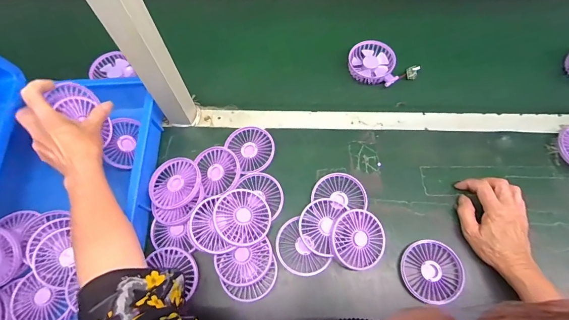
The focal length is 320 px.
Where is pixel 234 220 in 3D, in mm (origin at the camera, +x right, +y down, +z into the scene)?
(-75, 91, 477)

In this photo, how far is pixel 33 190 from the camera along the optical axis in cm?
55.6

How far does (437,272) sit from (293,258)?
0.703 ft

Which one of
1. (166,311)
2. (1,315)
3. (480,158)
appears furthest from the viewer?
(480,158)

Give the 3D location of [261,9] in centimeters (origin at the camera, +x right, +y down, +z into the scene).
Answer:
(-6.1, -38.9, 82.0)

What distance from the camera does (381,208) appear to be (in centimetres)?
51.5

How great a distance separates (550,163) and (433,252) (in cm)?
26.1

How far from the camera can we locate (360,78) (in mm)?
617

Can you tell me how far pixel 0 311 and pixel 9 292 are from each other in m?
0.030

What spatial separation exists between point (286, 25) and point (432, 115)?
46.0 centimetres

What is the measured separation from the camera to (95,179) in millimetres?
418

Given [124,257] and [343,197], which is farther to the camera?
[343,197]

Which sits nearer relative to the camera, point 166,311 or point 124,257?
point 166,311

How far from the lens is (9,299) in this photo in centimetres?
46.1

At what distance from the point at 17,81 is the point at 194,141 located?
0.954 ft

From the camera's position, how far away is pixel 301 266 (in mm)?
486

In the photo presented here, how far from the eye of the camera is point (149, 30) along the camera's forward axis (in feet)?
1.335

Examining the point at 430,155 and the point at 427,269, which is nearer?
the point at 427,269

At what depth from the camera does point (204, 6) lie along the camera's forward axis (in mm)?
809

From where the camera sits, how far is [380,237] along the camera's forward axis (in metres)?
0.493

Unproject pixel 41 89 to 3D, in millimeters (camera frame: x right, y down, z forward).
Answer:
(-334, -97, 436)

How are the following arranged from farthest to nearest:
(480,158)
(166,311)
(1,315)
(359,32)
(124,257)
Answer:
(359,32) → (480,158) → (1,315) → (124,257) → (166,311)
